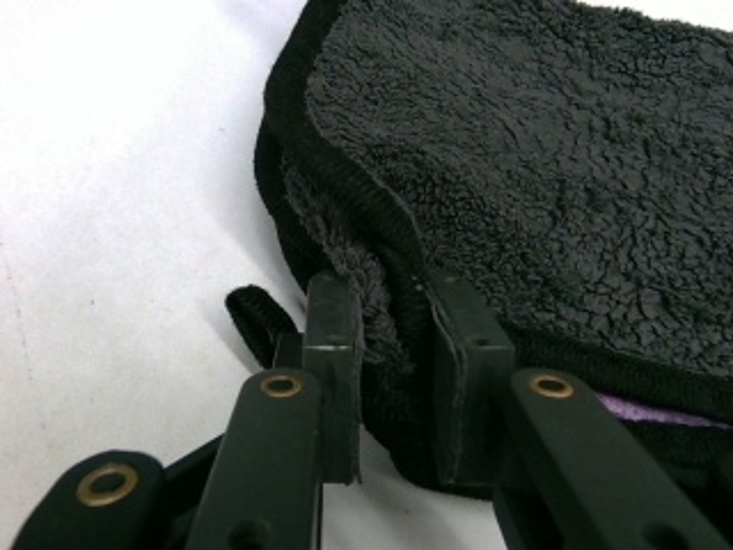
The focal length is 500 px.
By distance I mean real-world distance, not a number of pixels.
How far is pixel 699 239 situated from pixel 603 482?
8.0cm

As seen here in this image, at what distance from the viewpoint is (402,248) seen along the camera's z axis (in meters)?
0.092

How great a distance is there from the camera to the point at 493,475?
0.074 m

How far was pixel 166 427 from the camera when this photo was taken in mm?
104

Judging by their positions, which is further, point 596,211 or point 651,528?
point 596,211

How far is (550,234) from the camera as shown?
0.103 meters

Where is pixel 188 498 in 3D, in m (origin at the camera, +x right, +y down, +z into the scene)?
(-0.022, 0.028, 0.061)

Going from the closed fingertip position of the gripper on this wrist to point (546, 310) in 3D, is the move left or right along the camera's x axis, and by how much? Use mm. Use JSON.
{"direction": "right", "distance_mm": 31}

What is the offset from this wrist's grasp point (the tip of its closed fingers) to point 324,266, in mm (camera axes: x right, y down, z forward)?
(-11, -8, -17)

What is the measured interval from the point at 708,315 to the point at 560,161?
0.045 metres

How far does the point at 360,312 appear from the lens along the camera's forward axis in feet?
0.284

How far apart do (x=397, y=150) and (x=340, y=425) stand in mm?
63

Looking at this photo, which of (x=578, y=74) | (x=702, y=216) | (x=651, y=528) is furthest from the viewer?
(x=578, y=74)

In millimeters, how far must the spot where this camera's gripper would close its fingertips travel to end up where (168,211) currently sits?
61

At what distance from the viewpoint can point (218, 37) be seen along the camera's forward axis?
0.158 meters

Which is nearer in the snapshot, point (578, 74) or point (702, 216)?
point (702, 216)

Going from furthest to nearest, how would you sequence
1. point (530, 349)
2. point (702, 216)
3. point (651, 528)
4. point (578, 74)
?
point (578, 74) → point (702, 216) → point (530, 349) → point (651, 528)

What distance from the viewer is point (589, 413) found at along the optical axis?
6.3 centimetres

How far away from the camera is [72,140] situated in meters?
0.131

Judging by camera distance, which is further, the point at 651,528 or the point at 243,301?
the point at 243,301

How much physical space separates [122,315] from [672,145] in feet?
0.464

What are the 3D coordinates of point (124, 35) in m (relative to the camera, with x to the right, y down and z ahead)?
(-0.076, -0.075, 0.151)

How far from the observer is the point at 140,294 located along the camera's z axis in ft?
0.379

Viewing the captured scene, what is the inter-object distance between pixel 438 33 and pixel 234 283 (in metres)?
0.101

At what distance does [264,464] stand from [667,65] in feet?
0.524

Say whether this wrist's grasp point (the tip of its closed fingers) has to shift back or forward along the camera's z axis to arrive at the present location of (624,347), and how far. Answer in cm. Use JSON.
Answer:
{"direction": "back", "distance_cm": 1.8}

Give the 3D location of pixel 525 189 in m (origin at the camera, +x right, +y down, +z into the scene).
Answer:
(0.035, -0.019, 0.112)
